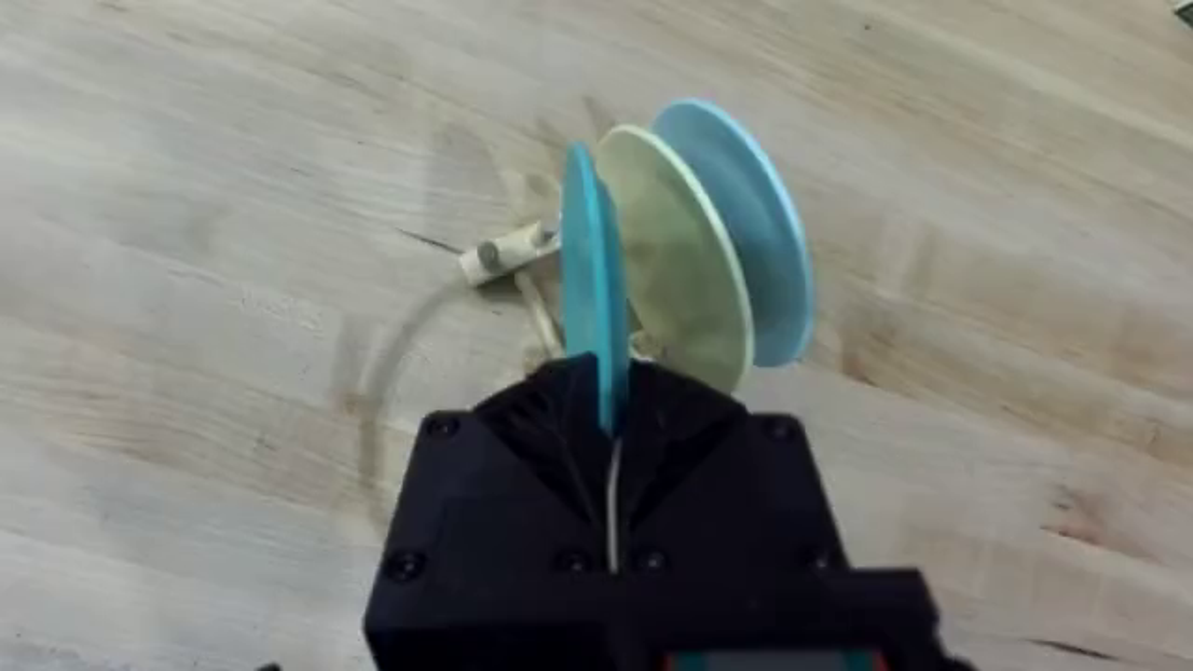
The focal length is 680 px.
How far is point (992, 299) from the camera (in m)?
0.37
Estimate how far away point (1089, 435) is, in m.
0.37
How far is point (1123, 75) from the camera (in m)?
0.38
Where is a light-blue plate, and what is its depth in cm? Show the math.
Position in the image: (711, 140)
Opposite edges: (694, 100), (802, 350)
Size in pixels = sqrt((802 - 694)**2 + (350 - 100)**2) = 272 px
Actual size ~ 9.9 cm
Depth = focal length * actual size / size in pixels = 680 * 9.9 / 272 = 24.8 cm
